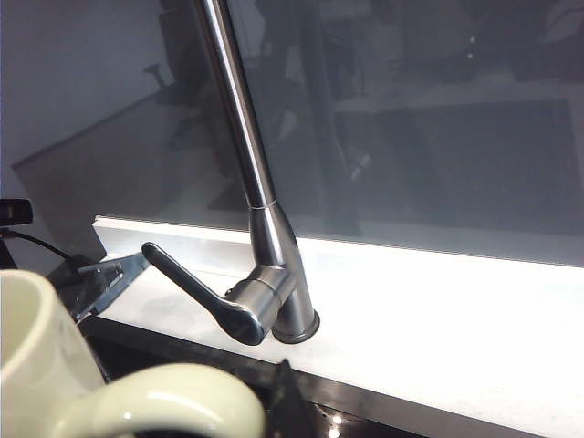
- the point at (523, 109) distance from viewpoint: 29.4 cm.
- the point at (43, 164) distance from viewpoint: 56.8 cm.
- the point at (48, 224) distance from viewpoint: 64.1 cm.
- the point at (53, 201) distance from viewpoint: 60.5 cm.
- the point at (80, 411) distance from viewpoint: 8.0 cm.
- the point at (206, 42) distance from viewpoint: 27.5 cm.
